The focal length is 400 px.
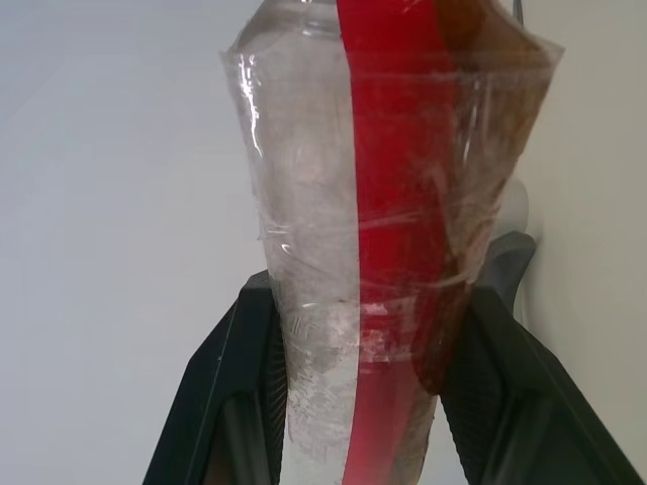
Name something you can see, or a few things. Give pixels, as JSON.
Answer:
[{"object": "bottle", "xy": [375, 231]}]

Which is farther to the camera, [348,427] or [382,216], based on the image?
[348,427]

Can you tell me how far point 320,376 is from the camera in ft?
0.25

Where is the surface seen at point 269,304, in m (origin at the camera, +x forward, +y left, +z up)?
(0.073, 0.010, -0.011)

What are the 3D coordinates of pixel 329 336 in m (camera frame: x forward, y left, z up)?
(0.070, -0.001, -0.016)

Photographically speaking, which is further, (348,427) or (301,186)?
(348,427)

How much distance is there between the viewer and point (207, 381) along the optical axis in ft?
0.20

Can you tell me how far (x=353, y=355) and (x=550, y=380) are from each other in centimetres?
3.2

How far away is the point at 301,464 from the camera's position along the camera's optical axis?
0.09m

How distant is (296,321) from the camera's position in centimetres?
7.1

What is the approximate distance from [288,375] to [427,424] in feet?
0.11

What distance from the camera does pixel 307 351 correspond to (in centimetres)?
7.4

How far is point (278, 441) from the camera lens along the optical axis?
0.08 meters

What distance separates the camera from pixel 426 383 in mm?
76

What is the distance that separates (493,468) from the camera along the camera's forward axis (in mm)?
65

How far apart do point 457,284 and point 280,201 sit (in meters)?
0.03

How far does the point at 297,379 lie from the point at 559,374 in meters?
0.05
